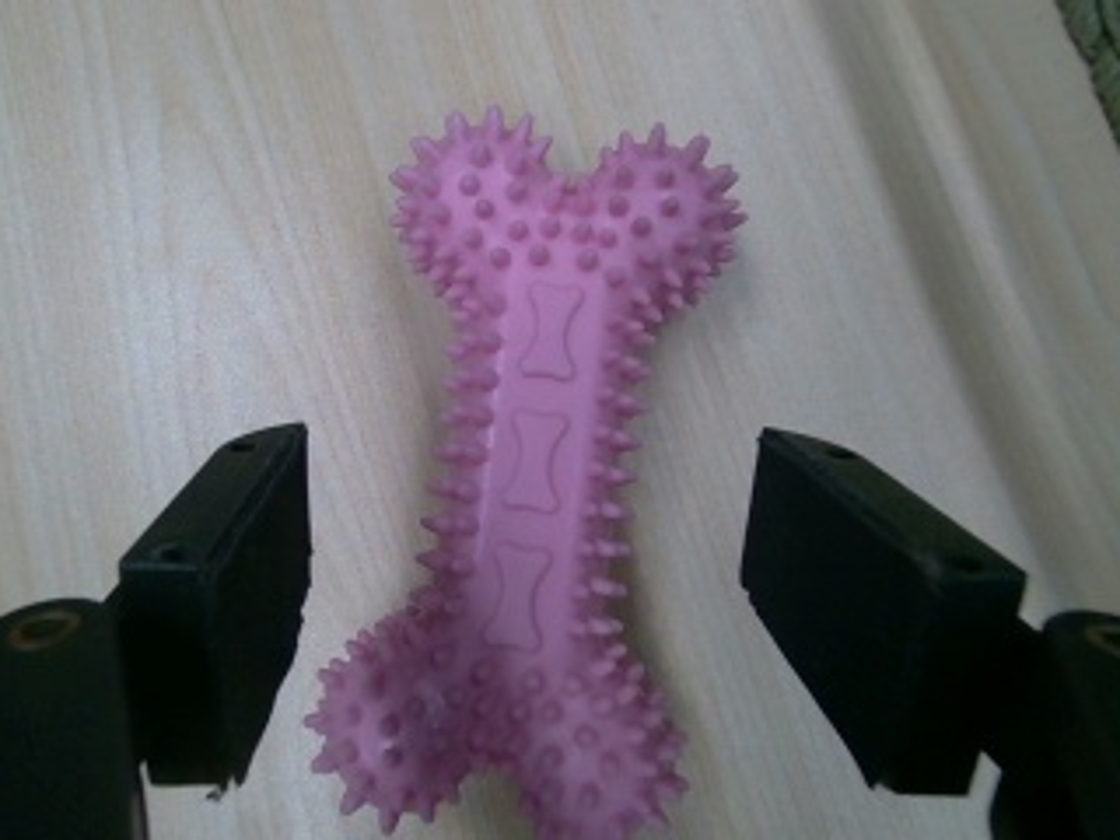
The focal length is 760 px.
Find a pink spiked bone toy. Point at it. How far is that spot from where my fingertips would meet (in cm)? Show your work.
Where the fingertips would meet: at (514, 464), depth ≈ 11.2 cm
Pink spiked bone toy: at (495, 677), depth ≈ 11.5 cm
Forward = object depth − fingertip depth = 11.5 − 11.2 = 0.3 cm
Right of the fingertips ≈ -0.3 cm
Down from the fingertips ≈ 3.2 cm
Total distance = √(forward² + right² + down²) = √(0.3² + (-0.3)² + 3.2²) = 3.2 cm
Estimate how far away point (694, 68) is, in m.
0.153
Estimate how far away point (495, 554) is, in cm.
11.8
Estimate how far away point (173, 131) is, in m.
0.158
